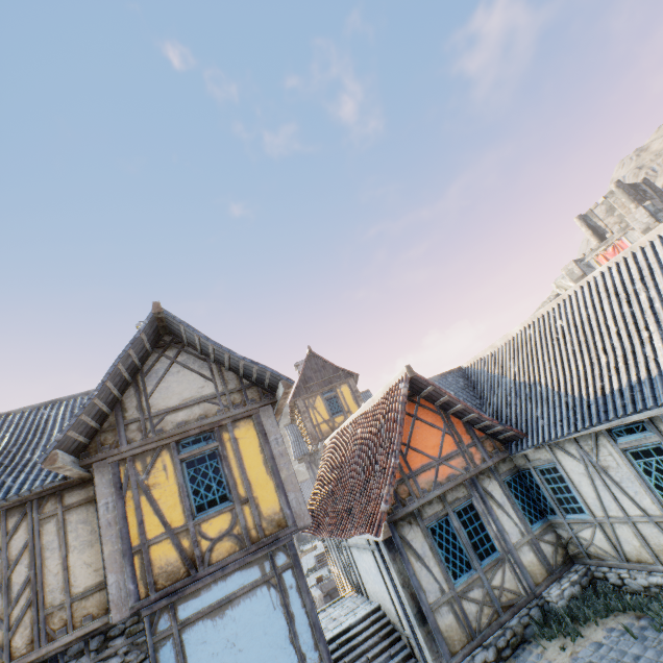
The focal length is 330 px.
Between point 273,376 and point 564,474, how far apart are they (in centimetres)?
759

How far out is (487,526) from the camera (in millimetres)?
8454

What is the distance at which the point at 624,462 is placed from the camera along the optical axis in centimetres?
692

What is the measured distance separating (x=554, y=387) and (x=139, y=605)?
10.3 metres

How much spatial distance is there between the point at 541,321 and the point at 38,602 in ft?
44.7

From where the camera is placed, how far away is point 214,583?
6.73 m

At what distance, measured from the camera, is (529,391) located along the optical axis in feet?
30.2

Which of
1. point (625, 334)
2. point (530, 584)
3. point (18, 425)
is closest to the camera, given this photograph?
point (625, 334)

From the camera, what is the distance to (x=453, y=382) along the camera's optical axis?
1242 cm

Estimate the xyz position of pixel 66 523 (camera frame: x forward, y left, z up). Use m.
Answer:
(7.35, 5.86, -4.26)

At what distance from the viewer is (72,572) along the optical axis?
275 inches

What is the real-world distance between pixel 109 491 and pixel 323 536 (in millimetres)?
5999

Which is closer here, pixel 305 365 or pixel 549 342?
pixel 549 342

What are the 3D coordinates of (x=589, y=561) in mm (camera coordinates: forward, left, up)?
(8116, -6310, -5646)

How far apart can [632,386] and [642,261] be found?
9.42ft

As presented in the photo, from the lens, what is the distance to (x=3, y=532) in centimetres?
701

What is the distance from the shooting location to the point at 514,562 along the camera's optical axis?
8.19 m

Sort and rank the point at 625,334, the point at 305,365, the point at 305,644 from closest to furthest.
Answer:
the point at 305,644 < the point at 625,334 < the point at 305,365

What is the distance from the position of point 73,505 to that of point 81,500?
16cm

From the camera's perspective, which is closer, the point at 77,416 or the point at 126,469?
the point at 77,416

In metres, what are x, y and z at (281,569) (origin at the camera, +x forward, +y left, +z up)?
(7.09, 1.06, -5.10)

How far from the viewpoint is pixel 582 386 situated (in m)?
7.65

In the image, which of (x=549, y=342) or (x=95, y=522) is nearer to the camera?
(x=95, y=522)
